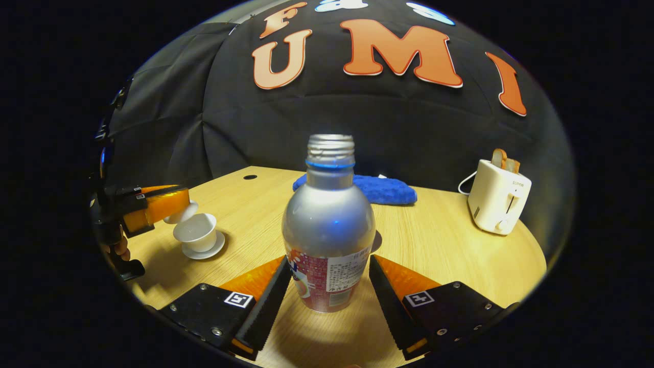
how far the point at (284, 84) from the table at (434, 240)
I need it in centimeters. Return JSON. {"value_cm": 62.6}
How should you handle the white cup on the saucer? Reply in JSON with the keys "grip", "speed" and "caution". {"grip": "gentle, on the sides of the cup", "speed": "slow", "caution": "keep it upright and avoid knocking it off the saucer"}
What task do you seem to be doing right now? You seem to be grasping a metallic bottle between your gripper's fingers, either to pick it up or to set it down.
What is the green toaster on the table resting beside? The toaster is white, not green, and it stands on the right side of the table near the dark backdrop.
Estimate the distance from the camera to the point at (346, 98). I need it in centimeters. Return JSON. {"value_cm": 39.1}
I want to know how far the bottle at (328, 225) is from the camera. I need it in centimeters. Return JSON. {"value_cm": 7.7}
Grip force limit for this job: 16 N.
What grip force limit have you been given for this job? 16 N
